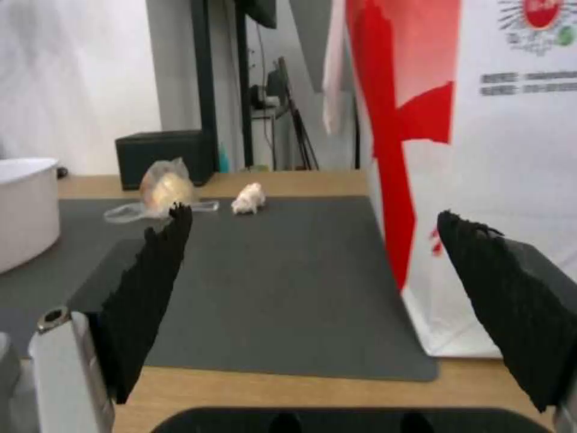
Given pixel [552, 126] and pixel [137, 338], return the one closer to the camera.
pixel [137, 338]

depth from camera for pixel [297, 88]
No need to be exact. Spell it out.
three hundred two centimetres

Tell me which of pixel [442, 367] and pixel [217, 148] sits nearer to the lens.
pixel [442, 367]

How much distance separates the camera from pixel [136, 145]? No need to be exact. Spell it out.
sixty-nine centimetres

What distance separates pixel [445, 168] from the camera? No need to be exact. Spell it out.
twenty-one centimetres

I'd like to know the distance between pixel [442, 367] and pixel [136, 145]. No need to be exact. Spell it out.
seventy centimetres

